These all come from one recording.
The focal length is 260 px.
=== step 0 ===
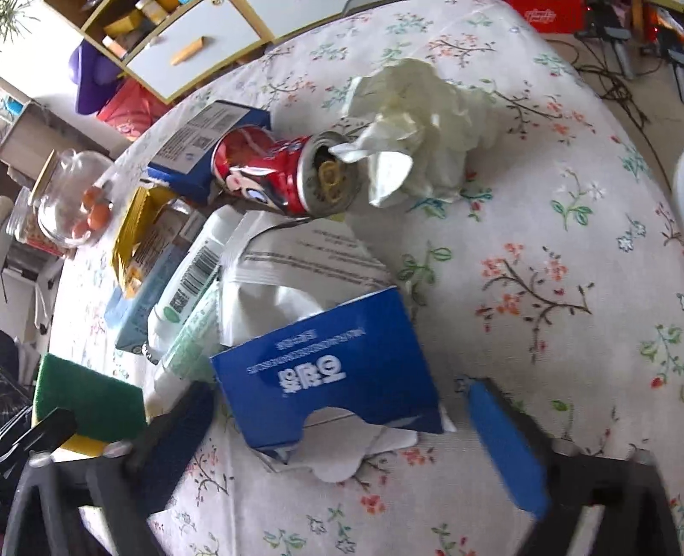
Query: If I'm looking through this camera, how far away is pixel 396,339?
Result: Around 11.7 centimeters.
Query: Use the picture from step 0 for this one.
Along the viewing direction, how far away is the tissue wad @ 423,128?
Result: 13.3 centimeters.
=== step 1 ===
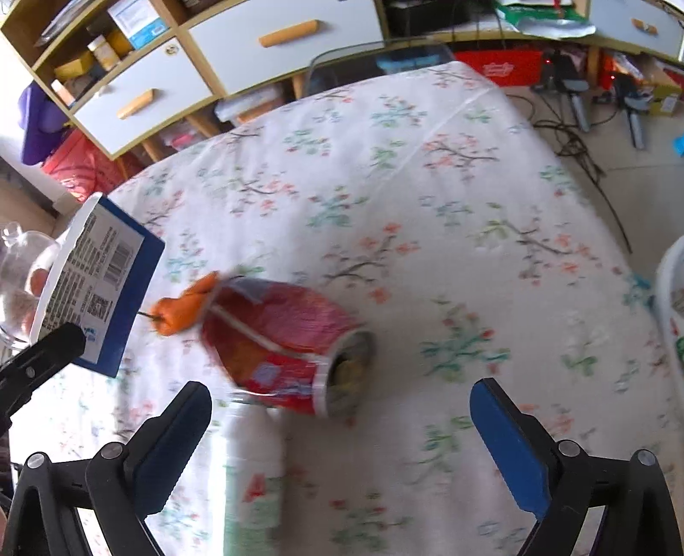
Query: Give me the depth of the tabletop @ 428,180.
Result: Roughly 19.3 centimeters from the viewpoint.
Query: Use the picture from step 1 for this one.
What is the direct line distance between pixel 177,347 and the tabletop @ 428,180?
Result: Approximately 23.2 centimeters.
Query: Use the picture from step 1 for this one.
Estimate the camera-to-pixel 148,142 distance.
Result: 67.3 centimeters or so.
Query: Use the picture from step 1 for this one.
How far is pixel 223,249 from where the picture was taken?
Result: Looks like 21.6 centimeters.
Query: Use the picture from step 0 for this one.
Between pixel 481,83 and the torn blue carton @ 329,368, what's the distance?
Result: About 25.7 centimeters.
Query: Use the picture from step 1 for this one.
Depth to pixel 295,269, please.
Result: It's about 18.9 centimeters away.
